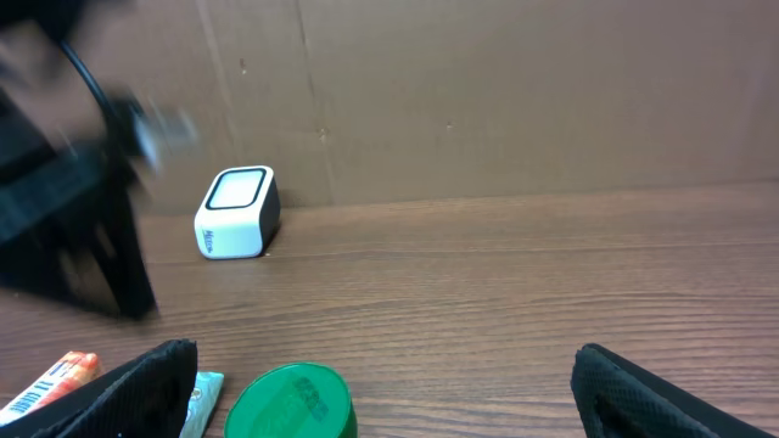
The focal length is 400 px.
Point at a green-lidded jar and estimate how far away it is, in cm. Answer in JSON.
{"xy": [293, 405], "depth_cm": 20.7}
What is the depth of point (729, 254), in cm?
41.8
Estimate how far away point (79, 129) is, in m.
0.656
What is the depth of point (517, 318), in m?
0.365
